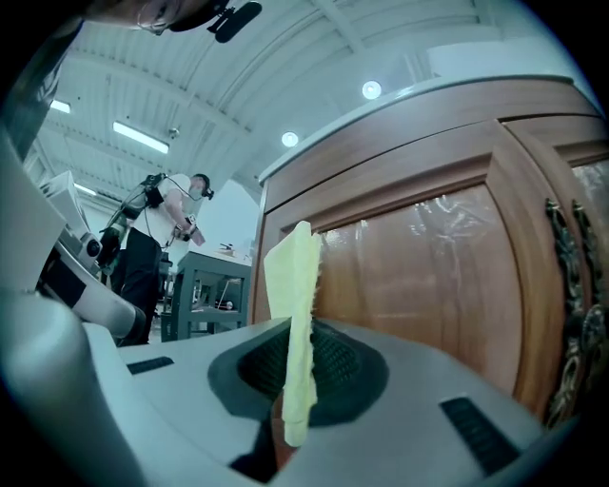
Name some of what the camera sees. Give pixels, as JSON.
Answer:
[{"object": "pale yellow cloth", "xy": [293, 285]}]

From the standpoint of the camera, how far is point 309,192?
0.470 ft

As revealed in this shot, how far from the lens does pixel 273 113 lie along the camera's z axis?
1.490m

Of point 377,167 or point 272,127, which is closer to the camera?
point 377,167

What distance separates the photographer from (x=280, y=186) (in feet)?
0.603

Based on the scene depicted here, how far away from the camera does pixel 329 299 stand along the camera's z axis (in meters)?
0.104

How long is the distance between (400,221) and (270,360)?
0.388 feet

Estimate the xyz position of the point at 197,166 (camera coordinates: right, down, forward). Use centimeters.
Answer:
(-220.7, -164.3, 234.2)

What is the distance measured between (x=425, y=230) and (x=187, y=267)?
0.846 meters

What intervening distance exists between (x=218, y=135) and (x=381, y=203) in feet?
9.476

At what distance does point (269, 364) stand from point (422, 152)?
0.174 meters

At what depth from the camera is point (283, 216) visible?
162 millimetres

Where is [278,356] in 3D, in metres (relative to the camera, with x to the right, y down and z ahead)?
(-0.016, 0.069, 0.076)

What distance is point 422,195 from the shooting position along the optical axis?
3.01 inches

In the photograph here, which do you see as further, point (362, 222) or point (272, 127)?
point (272, 127)

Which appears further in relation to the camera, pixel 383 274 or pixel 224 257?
pixel 224 257

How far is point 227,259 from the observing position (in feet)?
2.494

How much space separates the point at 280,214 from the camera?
168 mm
